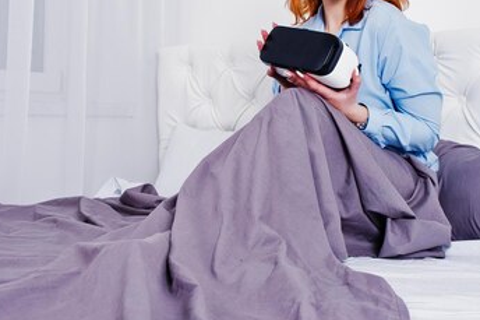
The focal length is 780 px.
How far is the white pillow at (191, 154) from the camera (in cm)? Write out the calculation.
Edges: (218, 129), (158, 194)
Real size ≈ 25.8 cm
Size in pixels = sqrt((218 - 158)^2 + (194 - 129)^2) = 88 px
Depth = focal length * real size / size in pixels = 780 * 25.8 / 88 = 228.7 cm
